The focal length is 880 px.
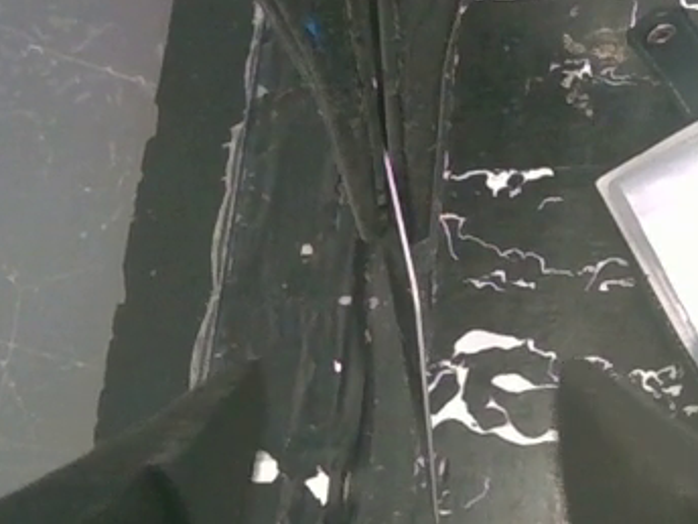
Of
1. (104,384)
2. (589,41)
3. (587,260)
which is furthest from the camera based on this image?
(104,384)

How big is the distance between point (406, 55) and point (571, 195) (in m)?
0.202

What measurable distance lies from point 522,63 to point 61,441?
260 mm

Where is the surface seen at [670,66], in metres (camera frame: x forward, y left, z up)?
(0.317, -0.119, 0.072)

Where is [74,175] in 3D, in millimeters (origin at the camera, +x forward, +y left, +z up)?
(447, 135, 43)

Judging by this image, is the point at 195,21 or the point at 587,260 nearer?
the point at 587,260

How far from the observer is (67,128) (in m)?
0.458

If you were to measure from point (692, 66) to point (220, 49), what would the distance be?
0.716ft

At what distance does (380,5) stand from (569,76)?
0.733 ft

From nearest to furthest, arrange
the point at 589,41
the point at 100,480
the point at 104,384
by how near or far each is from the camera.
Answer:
the point at 100,480 < the point at 589,41 < the point at 104,384

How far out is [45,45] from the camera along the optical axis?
0.483 metres

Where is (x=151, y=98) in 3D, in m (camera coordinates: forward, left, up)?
(0.436, 0.095, 0.079)

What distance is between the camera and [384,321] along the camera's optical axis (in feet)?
1.156

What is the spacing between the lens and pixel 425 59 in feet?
0.453

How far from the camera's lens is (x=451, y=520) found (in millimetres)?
313

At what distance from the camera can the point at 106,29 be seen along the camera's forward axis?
0.465m

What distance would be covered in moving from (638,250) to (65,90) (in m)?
0.314

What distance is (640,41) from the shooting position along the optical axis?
0.316 metres

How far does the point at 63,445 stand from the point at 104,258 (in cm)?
8.7

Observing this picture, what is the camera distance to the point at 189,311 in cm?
39.0

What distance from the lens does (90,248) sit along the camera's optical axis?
0.429 metres

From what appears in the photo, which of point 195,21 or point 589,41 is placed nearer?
point 589,41

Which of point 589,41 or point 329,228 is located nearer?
point 589,41
